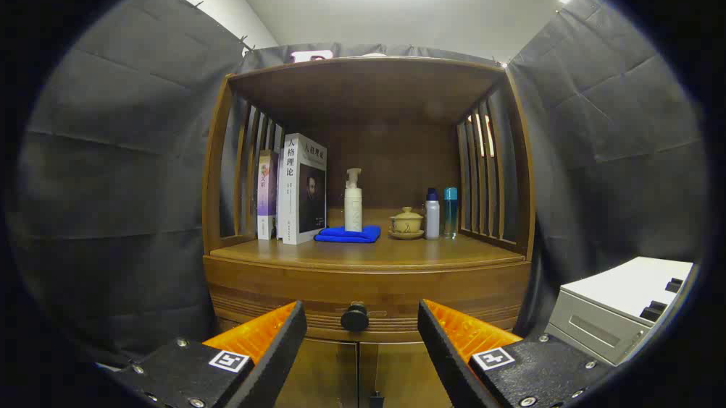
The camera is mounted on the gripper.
Length of the straight line joining the wooden cabinet near (x=368, y=368) and the pump bottle near (x=353, y=200)? Measure in inches. -> Looks like 17.2 in.
Length of the straight line joining pixel (x=172, y=264) and the round dark drawer knob near (x=354, y=317)? Measure in inches. -> Looks like 34.2 in.
Length of the straight line joining the saucer near (x=407, y=235) and pixel (x=290, y=281)? Measure in inches. -> Looks like 12.3 in.
Length of the straight line joining the folded blue cloth near (x=345, y=236) and pixel (x=331, y=184)? Measure in inches. -> Looks like 9.3 in.
Length of the straight line joining pixel (x=537, y=227) and pixel (x=363, y=92)? Measure in inches. -> Looks like 43.7 in.
Length of the straight line joining pixel (x=385, y=150) and pixel (x=447, y=178)? Measure in inches. -> Looks like 8.3 in.
